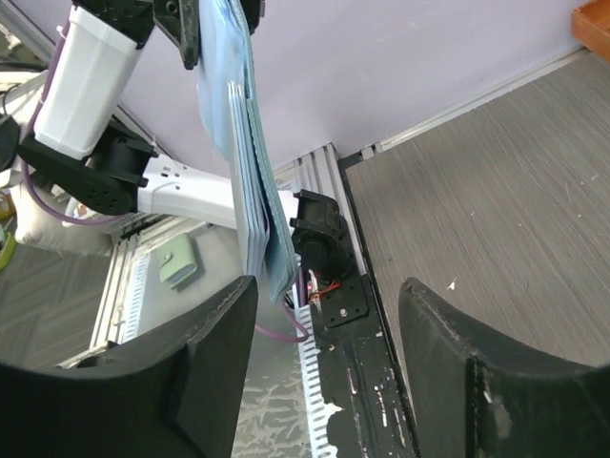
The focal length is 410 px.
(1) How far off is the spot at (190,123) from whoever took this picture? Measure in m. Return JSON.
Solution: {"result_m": 0.790}
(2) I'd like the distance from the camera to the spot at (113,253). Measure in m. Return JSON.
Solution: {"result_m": 1.017}
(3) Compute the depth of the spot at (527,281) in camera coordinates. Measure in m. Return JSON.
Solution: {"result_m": 0.497}
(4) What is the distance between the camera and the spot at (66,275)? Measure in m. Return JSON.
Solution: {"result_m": 2.734}
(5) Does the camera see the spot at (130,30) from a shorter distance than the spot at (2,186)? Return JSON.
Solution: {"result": true}
